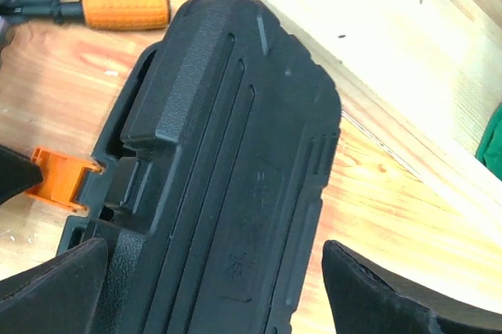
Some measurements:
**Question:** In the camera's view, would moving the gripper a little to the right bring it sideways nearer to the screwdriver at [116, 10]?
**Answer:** no

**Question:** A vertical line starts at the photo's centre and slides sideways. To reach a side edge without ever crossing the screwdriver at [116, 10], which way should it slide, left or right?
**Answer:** right

